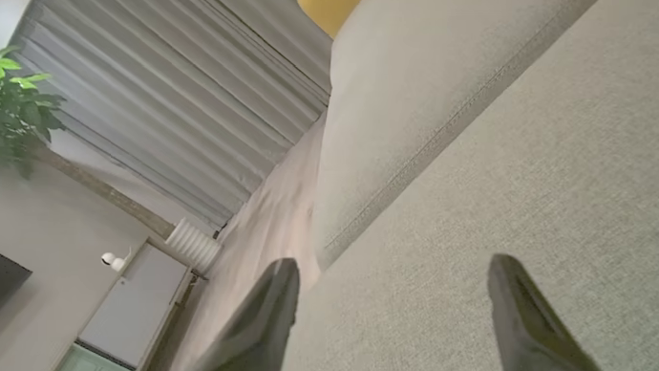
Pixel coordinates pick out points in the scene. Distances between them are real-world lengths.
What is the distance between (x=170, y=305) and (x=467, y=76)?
2749 millimetres

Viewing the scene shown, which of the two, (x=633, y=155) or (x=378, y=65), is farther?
(x=378, y=65)

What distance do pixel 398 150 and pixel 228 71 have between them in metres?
3.48

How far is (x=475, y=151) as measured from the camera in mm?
362

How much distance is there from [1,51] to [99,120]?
818 millimetres

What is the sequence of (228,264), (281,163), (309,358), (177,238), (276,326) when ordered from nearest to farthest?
(276,326) < (309,358) < (228,264) < (177,238) < (281,163)

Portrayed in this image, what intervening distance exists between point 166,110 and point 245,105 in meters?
0.64

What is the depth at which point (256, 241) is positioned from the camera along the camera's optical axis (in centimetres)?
284.9

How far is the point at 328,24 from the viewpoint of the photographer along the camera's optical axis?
292.6 cm

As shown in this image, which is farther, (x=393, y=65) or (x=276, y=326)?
(x=393, y=65)

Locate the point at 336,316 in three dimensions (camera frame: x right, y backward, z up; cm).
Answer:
(0.5, -36.4, -10.3)

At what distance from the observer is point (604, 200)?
8.26 inches

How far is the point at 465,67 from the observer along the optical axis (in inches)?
23.61

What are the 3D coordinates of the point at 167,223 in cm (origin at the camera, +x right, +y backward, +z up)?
(-120.6, -368.9, -29.3)

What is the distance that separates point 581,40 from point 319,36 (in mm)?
3546

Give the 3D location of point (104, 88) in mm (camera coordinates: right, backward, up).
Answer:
(-1744, -3986, 745)

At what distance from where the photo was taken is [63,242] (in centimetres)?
322.8

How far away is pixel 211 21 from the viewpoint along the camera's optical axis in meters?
3.74

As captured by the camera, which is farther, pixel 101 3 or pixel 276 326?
pixel 101 3

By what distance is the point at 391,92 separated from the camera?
755mm

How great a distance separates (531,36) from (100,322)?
2582 millimetres

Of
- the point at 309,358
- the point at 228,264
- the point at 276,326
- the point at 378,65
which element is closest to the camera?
the point at 276,326

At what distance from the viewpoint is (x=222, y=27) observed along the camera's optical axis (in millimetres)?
3753
